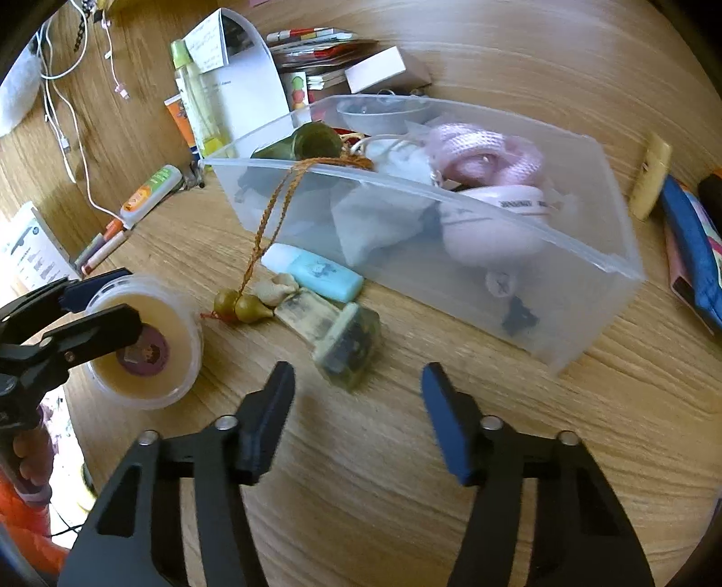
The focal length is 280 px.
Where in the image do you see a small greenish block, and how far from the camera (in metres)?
(347, 350), 0.119 metres

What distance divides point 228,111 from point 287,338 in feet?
1.116

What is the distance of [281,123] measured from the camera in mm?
204

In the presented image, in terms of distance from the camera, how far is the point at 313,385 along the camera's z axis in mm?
132

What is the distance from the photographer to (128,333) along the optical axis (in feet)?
0.296

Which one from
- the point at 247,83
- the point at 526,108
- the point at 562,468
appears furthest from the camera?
the point at 247,83

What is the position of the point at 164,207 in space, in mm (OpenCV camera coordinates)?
(-263, -125, 298)

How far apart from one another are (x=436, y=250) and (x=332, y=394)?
8.2cm

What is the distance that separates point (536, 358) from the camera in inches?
4.80

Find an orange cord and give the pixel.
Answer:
(270, 212)

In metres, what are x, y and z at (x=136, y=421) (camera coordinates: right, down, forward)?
(-0.142, 0.078, 0.124)

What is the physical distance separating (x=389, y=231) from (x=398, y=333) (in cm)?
5.3

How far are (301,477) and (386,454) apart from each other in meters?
0.039

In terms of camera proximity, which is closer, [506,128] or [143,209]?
[506,128]

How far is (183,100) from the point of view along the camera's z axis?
24.3 centimetres

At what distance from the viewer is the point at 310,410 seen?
124mm

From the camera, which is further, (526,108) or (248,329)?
(526,108)

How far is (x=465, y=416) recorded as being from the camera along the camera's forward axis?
78 millimetres

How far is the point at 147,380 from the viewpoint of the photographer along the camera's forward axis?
0.105 m
